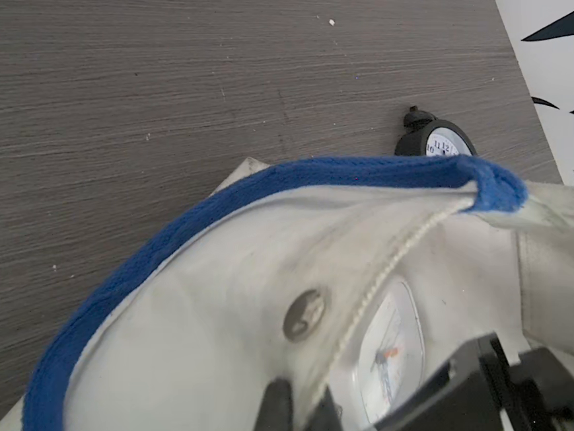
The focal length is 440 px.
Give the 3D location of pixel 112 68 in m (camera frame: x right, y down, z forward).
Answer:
(-0.143, -0.114, 0.353)

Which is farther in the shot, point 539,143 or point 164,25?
point 539,143

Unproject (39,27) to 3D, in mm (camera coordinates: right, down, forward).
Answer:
(-191, -137, 329)

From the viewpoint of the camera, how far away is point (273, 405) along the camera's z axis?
90 mm

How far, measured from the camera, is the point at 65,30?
339mm

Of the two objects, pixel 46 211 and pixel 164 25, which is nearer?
pixel 46 211

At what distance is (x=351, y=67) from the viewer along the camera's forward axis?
0.501 metres

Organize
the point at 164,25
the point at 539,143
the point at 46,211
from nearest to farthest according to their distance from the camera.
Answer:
1. the point at 46,211
2. the point at 164,25
3. the point at 539,143

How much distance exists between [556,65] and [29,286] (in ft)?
2.651

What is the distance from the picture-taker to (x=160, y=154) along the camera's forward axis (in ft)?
1.181

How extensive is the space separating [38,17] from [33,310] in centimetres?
20.5

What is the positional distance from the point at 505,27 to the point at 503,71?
9.4 cm

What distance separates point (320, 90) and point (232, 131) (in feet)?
0.399

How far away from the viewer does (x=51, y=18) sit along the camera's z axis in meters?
0.334

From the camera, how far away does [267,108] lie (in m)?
0.427

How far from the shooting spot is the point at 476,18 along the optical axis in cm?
67.9

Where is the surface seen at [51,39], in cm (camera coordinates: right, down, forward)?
(-18.3, -12.8, 33.2)

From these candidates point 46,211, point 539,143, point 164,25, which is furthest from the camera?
point 539,143

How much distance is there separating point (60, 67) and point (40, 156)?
7.0 centimetres

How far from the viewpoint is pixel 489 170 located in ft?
0.469

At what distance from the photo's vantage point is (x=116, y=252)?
329mm

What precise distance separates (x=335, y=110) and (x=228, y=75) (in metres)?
0.127
